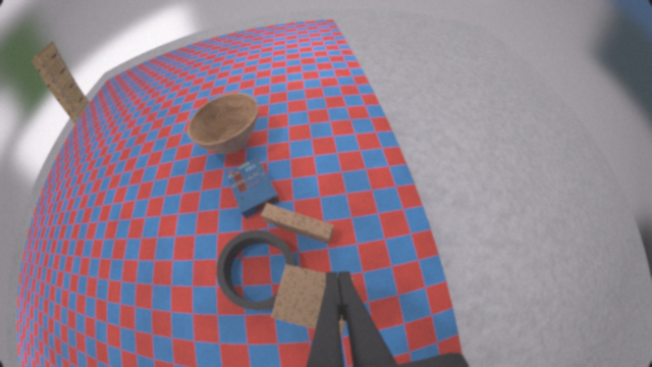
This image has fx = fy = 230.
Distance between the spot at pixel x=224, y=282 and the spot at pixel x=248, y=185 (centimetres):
13
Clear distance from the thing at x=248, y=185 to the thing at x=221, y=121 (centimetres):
3
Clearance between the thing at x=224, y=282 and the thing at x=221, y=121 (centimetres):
13
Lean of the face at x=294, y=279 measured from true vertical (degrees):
90
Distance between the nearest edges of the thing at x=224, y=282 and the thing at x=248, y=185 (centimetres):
3
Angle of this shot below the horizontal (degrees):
58
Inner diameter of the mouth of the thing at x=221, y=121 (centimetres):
11
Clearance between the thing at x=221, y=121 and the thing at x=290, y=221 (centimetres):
10
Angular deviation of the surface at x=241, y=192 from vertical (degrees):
90
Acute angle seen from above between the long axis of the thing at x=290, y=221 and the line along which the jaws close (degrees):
21
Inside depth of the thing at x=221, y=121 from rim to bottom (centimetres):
6
